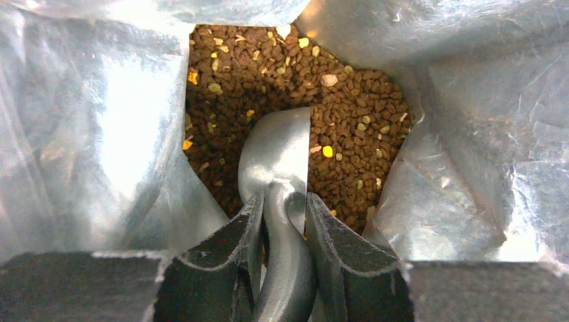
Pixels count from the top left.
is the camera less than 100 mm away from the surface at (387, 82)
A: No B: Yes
A: No
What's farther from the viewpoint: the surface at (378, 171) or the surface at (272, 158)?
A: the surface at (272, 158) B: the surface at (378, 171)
B: the surface at (378, 171)
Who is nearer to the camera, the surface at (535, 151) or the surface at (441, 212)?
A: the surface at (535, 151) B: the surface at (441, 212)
A: the surface at (535, 151)
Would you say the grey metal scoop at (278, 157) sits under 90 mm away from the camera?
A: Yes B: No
B: No
